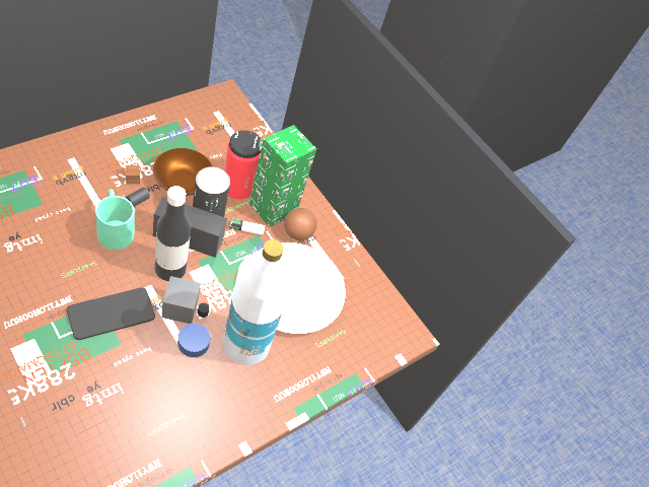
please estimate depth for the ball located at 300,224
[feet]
Roughly 4.7 feet.
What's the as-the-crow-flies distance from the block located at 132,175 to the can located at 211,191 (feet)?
Around 0.7 feet.
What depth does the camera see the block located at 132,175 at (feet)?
Somewhere near 4.7 feet.
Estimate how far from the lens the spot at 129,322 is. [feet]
4.2 feet from the camera.
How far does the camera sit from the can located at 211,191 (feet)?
Roughly 4.4 feet from the viewpoint.
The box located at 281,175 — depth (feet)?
4.4 feet from the camera.
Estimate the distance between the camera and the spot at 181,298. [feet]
I'd say 4.2 feet.
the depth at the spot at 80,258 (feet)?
That's 4.4 feet.
